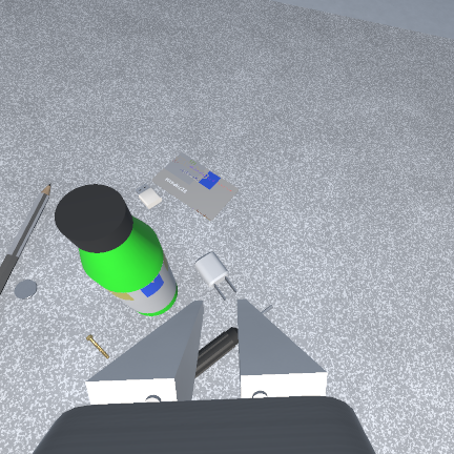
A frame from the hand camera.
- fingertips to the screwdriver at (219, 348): 68 mm
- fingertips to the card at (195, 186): 174 mm
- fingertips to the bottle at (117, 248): 74 mm
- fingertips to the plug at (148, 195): 169 mm
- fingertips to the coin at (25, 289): 192 mm
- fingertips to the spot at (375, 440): 185 mm
